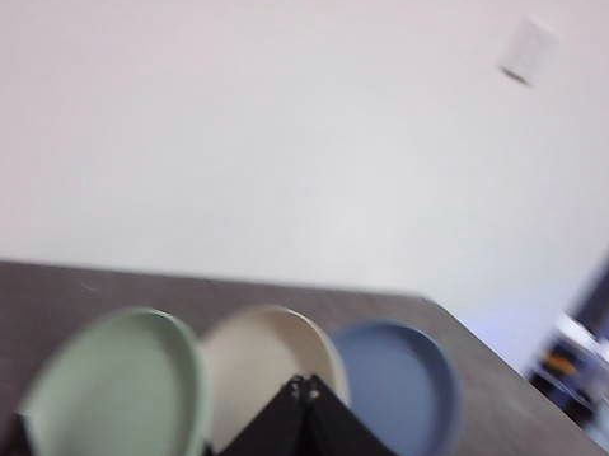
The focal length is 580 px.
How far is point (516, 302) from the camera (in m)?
1.39
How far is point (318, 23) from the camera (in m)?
0.76
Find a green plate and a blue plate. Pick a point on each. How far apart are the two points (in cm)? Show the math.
Green plate: pixel (115, 407), depth ≈ 46.5 cm
Blue plate: pixel (397, 385), depth ≈ 61.3 cm
Difference in the image plane ≈ 25.1 cm
Depth difference = 61.3 − 46.5 = 14.8 cm
Total distance = √(difference in the image plane² + depth difference²) = √(25.1² + 14.8²) = 29.1 cm
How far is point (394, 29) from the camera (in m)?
0.82
